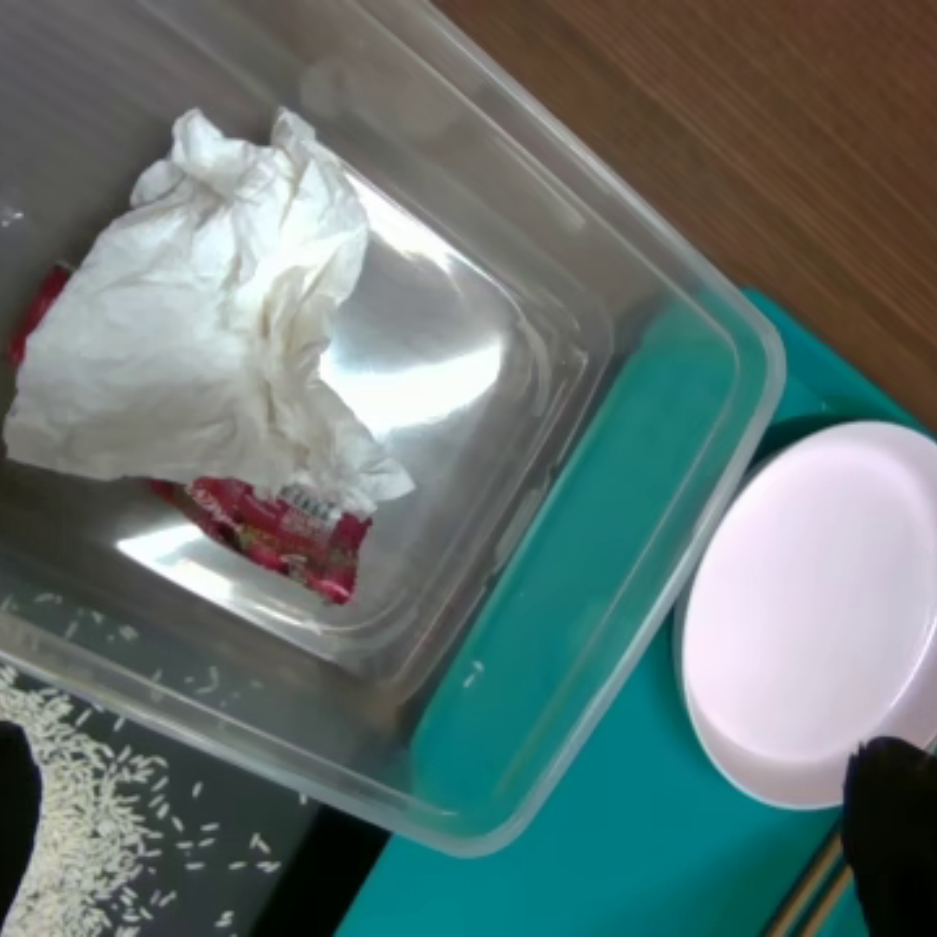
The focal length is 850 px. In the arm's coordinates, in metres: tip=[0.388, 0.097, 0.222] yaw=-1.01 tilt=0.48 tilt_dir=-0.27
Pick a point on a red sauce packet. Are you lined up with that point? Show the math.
Red sauce packet: pixel (290, 532)
Going straight down, the gripper lands at: (237, 501)
Offset right in the image ~ 0.017 m
Offset up in the image ~ -0.012 m
Image right, in the arm's axes = (cos(yaw), sin(yaw)) = (cos(-1.01), sin(-1.01)) = (0.532, -0.847)
Image up, in the arm's axes = (-sin(yaw), cos(yaw)) = (0.847, 0.532)
Move = offset right * image right + offset up * image up = 0.017 * (0.532, -0.847) + (-0.012) * (0.847, 0.532) = (-0.001, -0.021) m
Target = tip + move = (0.388, 0.097) + (-0.001, -0.021) = (0.387, 0.076) m
Distance to move = sqrt((-0.001)**2 + (-0.021)**2) = 0.021 m
Lined up (within 0.02 m)? 0.021 >= 0.02, so no
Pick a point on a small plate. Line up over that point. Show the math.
Small plate: pixel (834, 612)
Going straight down, the gripper lands at: (237, 501)
Offset right in the image ~ 0.291 m
Offset up in the image ~ -0.080 m
Image right, in the arm's axes = (cos(yaw), sin(yaw)) = (cos(-1.01), sin(-1.01)) = (0.532, -0.847)
Image up, in the arm's axes = (-sin(yaw), cos(yaw)) = (0.847, 0.532)
Move = offset right * image right + offset up * image up = 0.291 * (0.532, -0.847) + (-0.080) * (0.847, 0.532) = (0.087, -0.289) m
Target = tip + move = (0.388, 0.097) + (0.087, -0.289) = (0.475, -0.192) m
Distance to move = sqrt(0.087**2 + (-0.289)**2) = 0.302 m
Lined up to begin with (within 0.02 m)? 0.302 >= 0.02, so no
